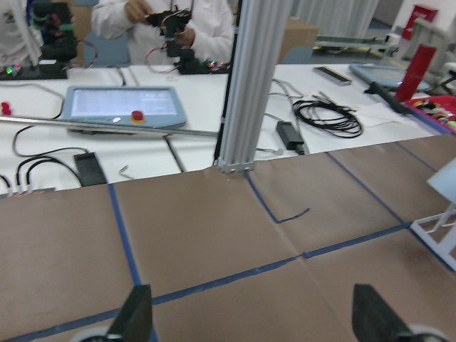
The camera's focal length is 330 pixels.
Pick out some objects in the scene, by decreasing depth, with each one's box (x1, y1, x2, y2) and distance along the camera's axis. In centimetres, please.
- tablet with blue frame: [349, 63, 430, 92], 140.6 cm
- red plastic bin: [404, 95, 456, 133], 115.1 cm
- coiled black cable: [292, 95, 363, 138], 104.5 cm
- black power strip: [0, 63, 68, 81], 98.1 cm
- tablet with blue frame: [62, 86, 186, 129], 88.2 cm
- black power adapter: [276, 121, 306, 155], 87.8 cm
- black power adapter: [74, 152, 107, 187], 65.2 cm
- aluminum extrusion post: [217, 0, 293, 172], 46.7 cm

